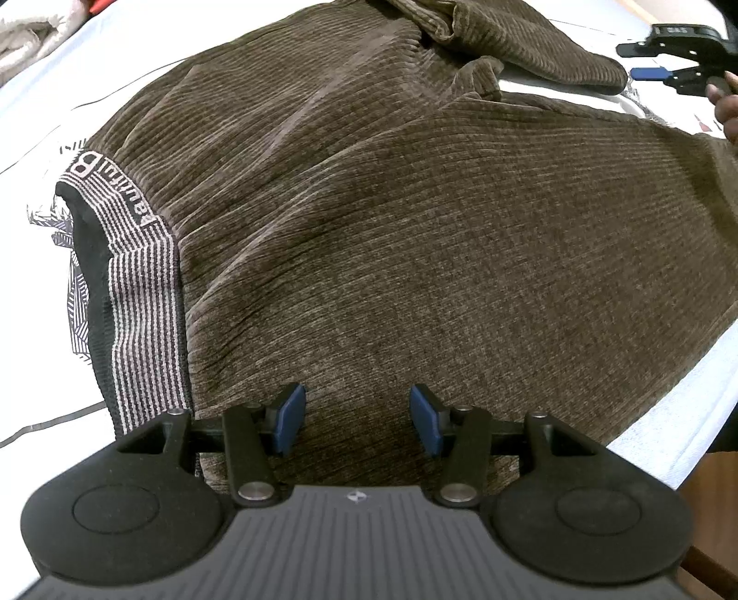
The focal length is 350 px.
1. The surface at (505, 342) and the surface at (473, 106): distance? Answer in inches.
6.6 inches.
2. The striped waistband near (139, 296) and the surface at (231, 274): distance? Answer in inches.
2.1 inches.
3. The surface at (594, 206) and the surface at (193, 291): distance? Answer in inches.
10.4 inches.
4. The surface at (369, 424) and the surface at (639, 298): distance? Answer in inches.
7.8 inches.
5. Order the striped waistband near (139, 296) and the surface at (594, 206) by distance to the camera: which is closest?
The striped waistband near (139, 296).
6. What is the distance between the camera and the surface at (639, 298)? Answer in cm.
17.7 centimetres.
